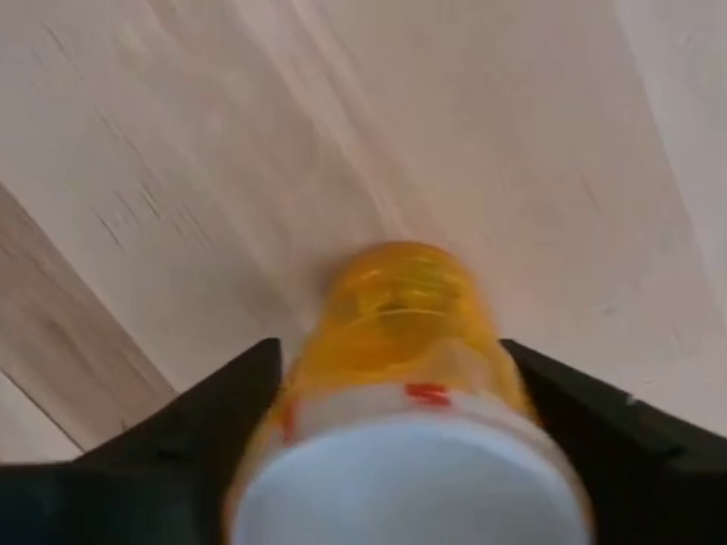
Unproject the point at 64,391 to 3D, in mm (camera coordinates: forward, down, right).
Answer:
(140, 35, -88)

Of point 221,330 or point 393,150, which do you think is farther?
point 221,330

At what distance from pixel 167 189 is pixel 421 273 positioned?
6.3 cm

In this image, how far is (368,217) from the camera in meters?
0.113

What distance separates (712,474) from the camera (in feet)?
0.171

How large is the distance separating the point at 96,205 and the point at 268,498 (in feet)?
0.297

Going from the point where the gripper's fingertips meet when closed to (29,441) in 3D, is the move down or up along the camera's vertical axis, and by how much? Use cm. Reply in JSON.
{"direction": "down", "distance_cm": 3.4}

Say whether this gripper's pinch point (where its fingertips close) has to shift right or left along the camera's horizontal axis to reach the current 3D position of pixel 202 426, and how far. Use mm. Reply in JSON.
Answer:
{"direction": "left", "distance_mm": 29}

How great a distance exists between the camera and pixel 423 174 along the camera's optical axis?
0.109m

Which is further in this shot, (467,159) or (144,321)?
(144,321)

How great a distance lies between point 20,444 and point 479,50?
0.568ft

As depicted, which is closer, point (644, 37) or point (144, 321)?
point (644, 37)

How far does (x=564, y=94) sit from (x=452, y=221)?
0.112ft

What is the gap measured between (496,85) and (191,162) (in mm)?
68

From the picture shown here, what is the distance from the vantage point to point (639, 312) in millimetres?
118

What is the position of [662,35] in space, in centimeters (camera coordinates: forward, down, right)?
(9.5, -4.5, 5.7)

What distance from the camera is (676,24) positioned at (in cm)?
9.4

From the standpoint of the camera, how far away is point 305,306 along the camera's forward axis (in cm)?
12.4

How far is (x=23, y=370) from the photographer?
13.8 cm

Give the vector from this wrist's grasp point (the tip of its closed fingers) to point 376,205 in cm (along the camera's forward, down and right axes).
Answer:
(0.3, -3.4, -0.4)

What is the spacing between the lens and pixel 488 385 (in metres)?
0.064

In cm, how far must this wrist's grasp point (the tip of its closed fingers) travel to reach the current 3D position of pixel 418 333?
3.6

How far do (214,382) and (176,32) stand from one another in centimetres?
7.2

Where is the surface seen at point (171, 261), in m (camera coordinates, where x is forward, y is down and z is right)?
(0.121, -0.003, -0.048)

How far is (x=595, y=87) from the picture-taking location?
0.099 m
